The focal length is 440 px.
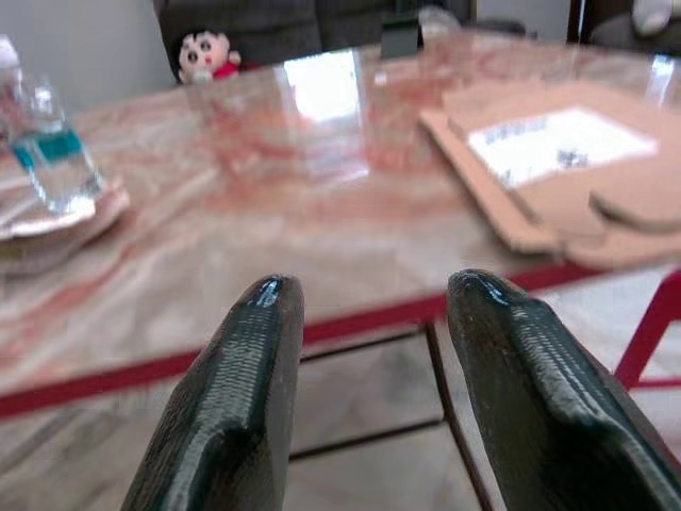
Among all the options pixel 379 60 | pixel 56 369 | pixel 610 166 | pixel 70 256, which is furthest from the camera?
pixel 379 60

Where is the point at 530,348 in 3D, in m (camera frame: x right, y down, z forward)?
(0.028, 0.014, 0.064)

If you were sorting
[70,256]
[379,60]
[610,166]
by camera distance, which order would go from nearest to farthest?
[610,166]
[70,256]
[379,60]

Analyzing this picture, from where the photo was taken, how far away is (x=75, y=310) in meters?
0.26

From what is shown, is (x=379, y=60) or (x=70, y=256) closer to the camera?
(x=70, y=256)

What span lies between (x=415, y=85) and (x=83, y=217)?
0.43m

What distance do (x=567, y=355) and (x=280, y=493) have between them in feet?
0.16

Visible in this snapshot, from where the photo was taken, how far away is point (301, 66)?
0.88 meters

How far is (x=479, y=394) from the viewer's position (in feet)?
0.27

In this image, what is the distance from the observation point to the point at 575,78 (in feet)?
1.56

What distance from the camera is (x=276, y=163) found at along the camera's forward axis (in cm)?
40.4

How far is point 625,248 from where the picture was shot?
205 millimetres

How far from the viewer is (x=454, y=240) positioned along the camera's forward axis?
24.7 cm

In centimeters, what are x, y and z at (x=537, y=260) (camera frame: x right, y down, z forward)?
(9.9, 0.4, 21.8)

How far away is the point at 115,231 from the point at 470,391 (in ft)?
1.06

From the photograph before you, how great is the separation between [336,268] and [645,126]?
0.790 ft

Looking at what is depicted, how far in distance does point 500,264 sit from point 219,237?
0.18 m

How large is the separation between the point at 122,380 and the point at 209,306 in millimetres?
55

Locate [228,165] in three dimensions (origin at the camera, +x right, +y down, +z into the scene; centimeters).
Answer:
(-11.3, -8.6, 42.2)

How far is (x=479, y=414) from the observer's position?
8.4 cm

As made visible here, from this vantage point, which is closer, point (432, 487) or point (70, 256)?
point (70, 256)

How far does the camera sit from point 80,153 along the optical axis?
384 mm

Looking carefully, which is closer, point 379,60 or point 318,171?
point 318,171
